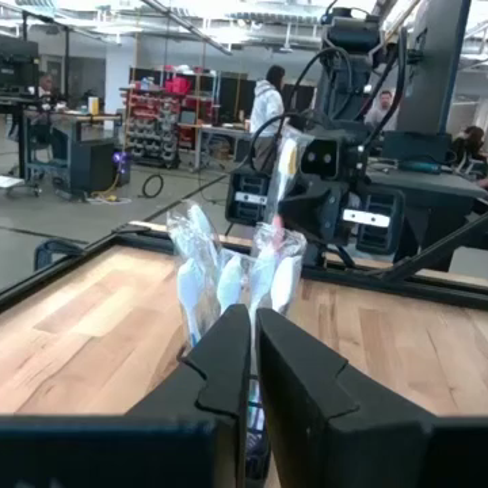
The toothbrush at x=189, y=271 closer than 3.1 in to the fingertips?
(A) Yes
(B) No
B
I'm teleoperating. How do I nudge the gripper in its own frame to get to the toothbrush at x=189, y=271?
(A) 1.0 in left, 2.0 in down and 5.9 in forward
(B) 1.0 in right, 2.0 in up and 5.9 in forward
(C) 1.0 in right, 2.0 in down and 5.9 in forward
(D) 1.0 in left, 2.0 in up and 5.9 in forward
A
